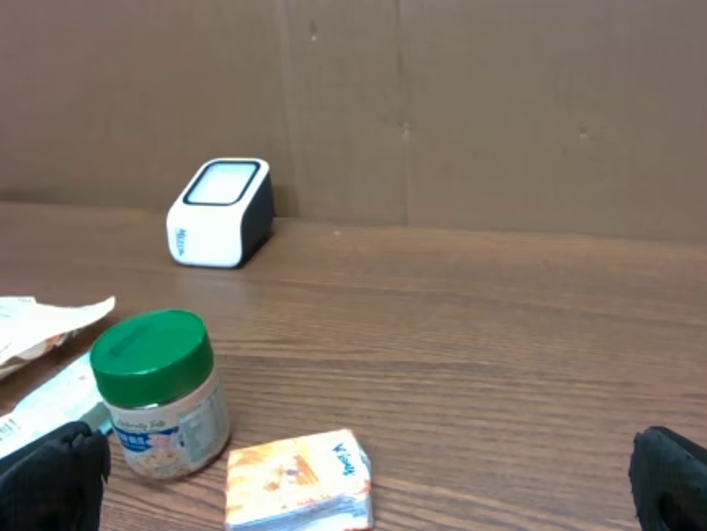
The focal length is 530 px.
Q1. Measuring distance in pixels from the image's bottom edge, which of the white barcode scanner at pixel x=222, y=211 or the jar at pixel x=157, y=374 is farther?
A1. The white barcode scanner.

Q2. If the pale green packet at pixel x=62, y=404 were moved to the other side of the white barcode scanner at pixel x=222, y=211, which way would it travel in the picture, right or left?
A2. Right.

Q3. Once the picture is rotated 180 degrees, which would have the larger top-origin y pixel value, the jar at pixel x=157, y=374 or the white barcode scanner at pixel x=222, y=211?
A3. The white barcode scanner.

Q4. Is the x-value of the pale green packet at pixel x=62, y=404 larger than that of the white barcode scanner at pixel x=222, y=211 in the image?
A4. No.

